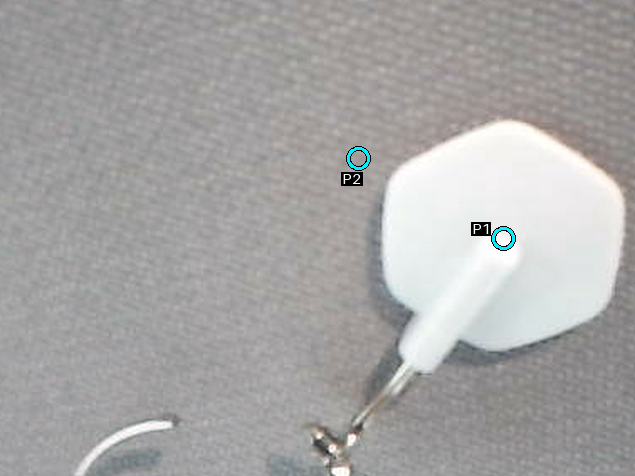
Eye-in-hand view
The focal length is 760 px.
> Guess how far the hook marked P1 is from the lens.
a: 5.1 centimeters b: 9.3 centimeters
b
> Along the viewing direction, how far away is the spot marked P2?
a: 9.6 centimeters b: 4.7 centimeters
a
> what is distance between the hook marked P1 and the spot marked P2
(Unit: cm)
2.1 centimeters
